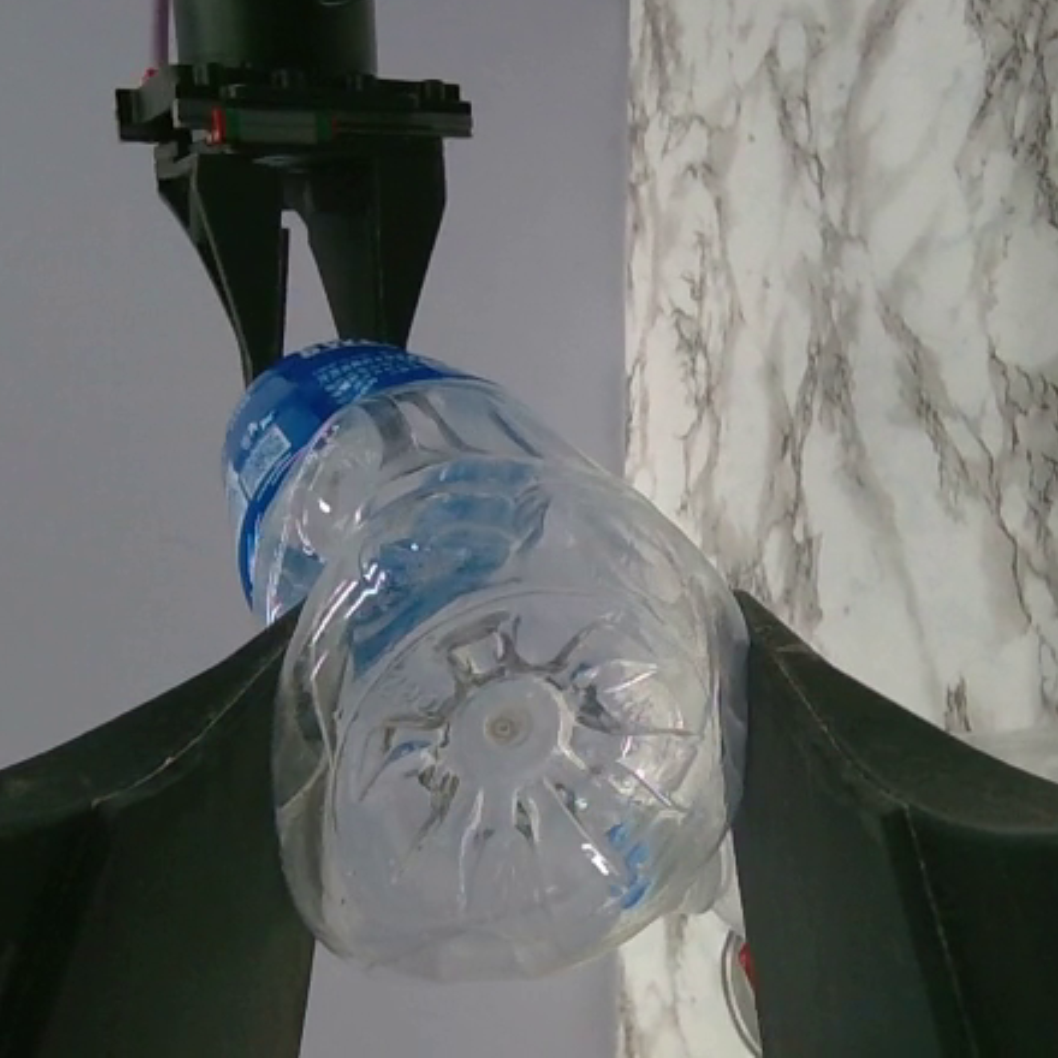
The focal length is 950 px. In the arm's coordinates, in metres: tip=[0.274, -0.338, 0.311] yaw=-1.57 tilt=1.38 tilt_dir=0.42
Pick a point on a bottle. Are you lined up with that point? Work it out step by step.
Bottle: at (510, 708)
Going straight down, the gripper lands: right of the image
Offset right in the image ~ 0.024 m (measured in the arm's xy plane; from this camera angle, the point appears left of the landing spot)
Offset up in the image ~ -0.015 m
Image right, in the arm's axes = (cos(yaw), sin(yaw)) = (cos(-1.57), sin(-1.57)) = (0.001, -1.000)
Image up, in the arm's axes = (-sin(yaw), cos(yaw)) = (1.000, 0.001)
Move = offset right * image right + offset up * image up = 0.024 * (0.001, -1.000) + (-0.015) * (1.000, 0.001) = (-0.015, -0.024) m
Goal = tip + move = (0.274, -0.338) + (-0.015, -0.024) = (0.259, -0.362) m
Length of the move = sqrt((-0.015)**2 + (-0.024)**2) = 0.028 m
Lined up (within 0.02 m)? 0.028 >= 0.02, so no
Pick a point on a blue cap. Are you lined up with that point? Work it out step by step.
Blue cap: at (287, 407)
Going straight down, the gripper lands: right of the image
Offset right in the image ~ -0.051 m
Offset up in the image ~ 0.045 m
Image right, in the arm's axes = (cos(yaw), sin(yaw)) = (cos(-1.57), sin(-1.57)) = (0.001, -1.000)
Image up, in the arm's axes = (-sin(yaw), cos(yaw)) = (1.000, 0.001)
Move = offset right * image right + offset up * image up = -0.051 * (0.001, -1.000) + 0.045 * (1.000, 0.001) = (0.045, 0.051) m
Goal = tip + move = (0.274, -0.338) + (0.045, 0.051) = (0.319, -0.287) m
Length of the move = sqrt(0.045**2 + 0.051**2) = 0.068 m
Lined up (within 0.02 m)? 0.068 >= 0.02, so no
